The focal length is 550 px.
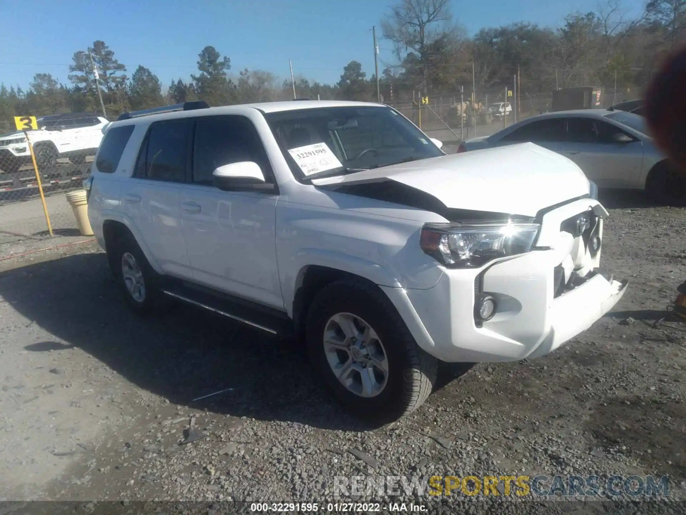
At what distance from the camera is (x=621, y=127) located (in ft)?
28.6

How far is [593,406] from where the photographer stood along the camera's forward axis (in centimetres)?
341

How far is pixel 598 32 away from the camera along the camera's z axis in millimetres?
39781

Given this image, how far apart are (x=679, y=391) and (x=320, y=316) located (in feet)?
7.65

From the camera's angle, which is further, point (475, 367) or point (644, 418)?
point (475, 367)

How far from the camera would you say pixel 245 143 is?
4102 millimetres

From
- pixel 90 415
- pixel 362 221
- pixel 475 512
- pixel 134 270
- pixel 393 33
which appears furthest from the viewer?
pixel 393 33

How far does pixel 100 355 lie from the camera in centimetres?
489

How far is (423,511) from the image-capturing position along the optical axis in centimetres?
270

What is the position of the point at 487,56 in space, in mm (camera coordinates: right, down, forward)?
(12555, -17502, 47500)

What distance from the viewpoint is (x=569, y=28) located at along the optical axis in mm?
40875

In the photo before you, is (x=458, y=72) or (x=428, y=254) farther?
(x=458, y=72)

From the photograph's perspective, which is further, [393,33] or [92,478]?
[393,33]

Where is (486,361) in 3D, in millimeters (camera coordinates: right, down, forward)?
(785, 567, 2992)

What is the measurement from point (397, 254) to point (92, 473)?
222cm

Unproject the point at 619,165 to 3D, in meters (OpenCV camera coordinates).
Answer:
(4.42, -1.48, 8.72)

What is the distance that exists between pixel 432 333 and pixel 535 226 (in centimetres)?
80

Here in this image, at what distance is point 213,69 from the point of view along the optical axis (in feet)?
151

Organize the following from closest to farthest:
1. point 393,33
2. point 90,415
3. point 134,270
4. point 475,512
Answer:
point 475,512, point 90,415, point 134,270, point 393,33

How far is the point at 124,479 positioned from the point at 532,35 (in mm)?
51212

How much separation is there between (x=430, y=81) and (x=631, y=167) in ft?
128

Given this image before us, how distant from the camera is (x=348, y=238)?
10.4ft

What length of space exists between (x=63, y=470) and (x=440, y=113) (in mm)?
27632
